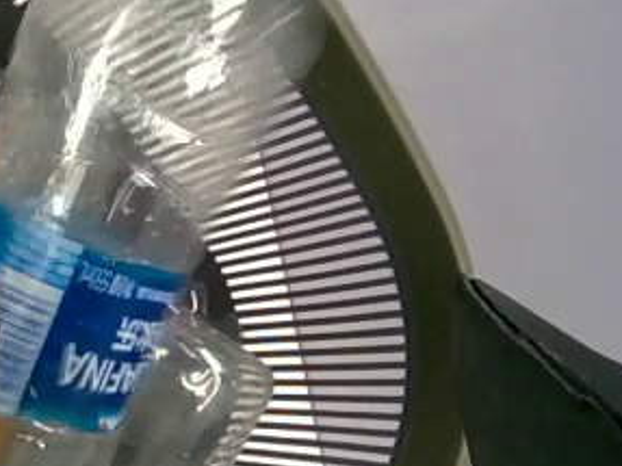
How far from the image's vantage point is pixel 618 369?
0.342 ft

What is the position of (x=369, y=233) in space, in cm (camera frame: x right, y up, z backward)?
(2.0, 0.0, -30.4)

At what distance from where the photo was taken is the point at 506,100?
1.749 feet

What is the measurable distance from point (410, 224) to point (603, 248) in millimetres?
251

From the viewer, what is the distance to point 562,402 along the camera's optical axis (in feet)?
0.322

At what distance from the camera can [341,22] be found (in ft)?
0.869

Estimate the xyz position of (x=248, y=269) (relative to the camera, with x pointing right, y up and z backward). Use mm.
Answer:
(-25, -14, -337)

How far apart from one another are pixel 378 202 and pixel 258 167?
0.046 meters

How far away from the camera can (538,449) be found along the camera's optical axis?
0.348 feet

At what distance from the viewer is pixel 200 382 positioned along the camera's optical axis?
322 mm

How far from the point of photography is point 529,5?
515mm

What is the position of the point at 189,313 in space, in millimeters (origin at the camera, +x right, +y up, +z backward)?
(-49, -32, -338)

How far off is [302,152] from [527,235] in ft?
0.899

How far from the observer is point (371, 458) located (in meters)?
0.293

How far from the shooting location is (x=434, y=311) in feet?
0.971
